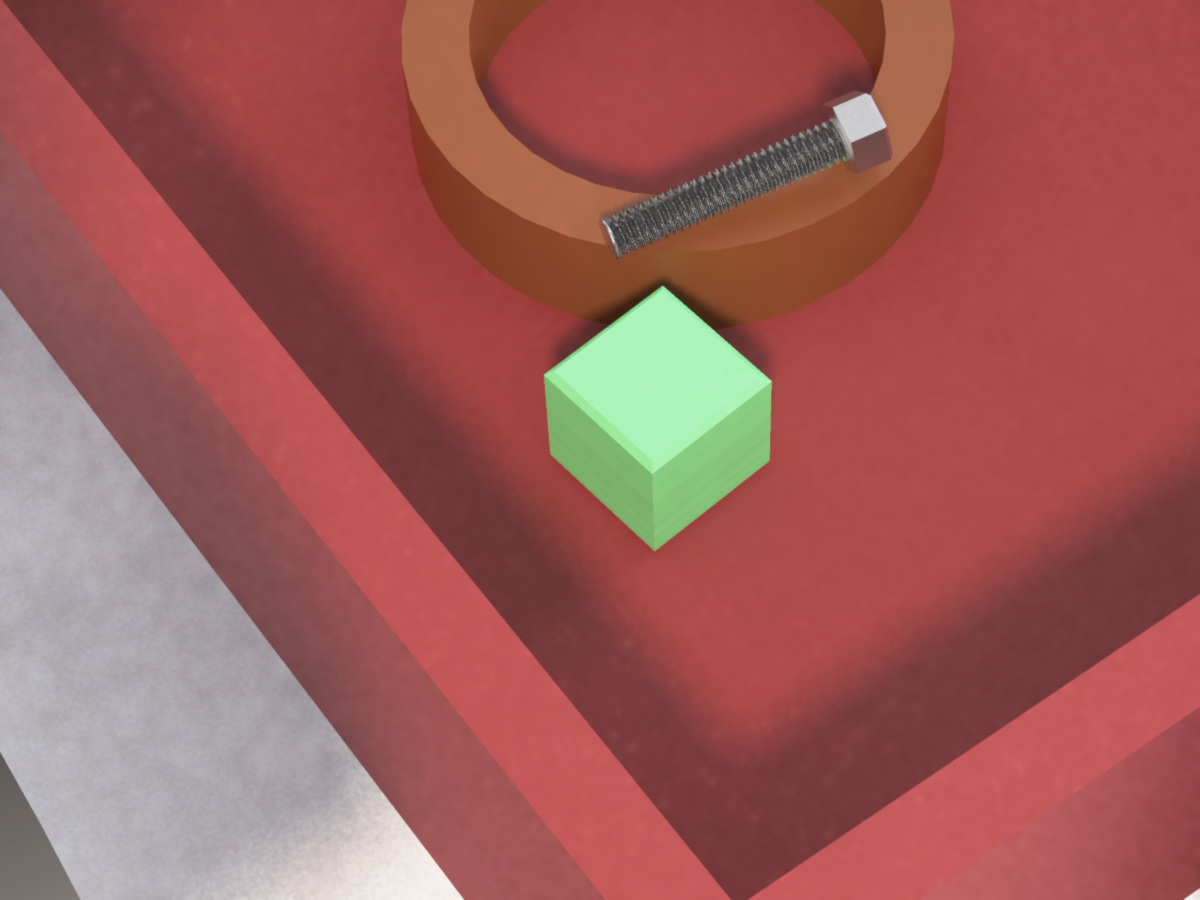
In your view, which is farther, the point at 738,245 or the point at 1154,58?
the point at 1154,58

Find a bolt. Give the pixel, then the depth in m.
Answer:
(757,175), 0.551 m

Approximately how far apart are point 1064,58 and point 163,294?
0.20 metres

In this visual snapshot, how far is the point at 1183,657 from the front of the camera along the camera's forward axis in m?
0.45

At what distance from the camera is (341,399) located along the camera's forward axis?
568 millimetres

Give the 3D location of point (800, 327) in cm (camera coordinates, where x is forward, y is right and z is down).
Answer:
(57.3, 3.6, -2.2)

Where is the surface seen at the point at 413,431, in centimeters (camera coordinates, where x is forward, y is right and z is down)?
(56.4, -3.3, -0.3)

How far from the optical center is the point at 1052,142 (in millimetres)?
594

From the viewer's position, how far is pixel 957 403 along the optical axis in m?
0.56

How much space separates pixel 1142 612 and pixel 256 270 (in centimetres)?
17.2

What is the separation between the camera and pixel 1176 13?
61.1cm

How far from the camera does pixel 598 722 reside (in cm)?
53.1

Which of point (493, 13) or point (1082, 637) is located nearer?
point (1082, 637)

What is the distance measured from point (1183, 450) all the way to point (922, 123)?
74 millimetres

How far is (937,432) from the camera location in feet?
1.84

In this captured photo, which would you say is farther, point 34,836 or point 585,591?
point 585,591

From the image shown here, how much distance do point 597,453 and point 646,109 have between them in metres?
0.09

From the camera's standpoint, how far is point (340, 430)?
478 millimetres
